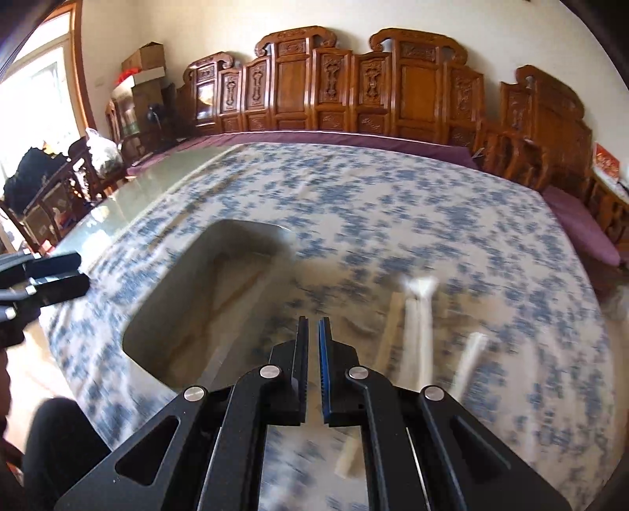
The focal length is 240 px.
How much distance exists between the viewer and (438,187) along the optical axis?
0.438 m

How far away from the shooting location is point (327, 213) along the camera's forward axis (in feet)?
1.249

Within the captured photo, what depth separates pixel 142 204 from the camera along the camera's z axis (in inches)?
19.46

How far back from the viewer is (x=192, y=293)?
27.7 cm

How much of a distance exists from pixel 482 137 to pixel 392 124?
0.468 metres

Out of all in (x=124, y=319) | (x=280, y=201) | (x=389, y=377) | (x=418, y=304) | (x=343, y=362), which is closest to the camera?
(x=343, y=362)

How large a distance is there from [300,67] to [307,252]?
1.302 meters

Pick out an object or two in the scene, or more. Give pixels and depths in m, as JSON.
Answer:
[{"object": "tray", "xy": [157, 310], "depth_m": 0.225}, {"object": "blurred white utensils", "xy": [421, 310], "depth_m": 0.222}]

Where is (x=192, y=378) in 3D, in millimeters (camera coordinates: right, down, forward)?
(-121, 113, 202)

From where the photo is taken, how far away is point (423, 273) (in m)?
0.280

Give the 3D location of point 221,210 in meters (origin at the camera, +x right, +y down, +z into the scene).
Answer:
(-0.168, -0.100, 0.417)

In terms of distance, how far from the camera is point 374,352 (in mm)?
216

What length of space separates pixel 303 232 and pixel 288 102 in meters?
1.213

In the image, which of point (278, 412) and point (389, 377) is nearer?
point (278, 412)

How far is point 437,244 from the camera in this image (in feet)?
1.038

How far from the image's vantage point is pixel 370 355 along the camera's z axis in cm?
21.4

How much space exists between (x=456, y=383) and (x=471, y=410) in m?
0.033

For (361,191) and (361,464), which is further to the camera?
(361,191)
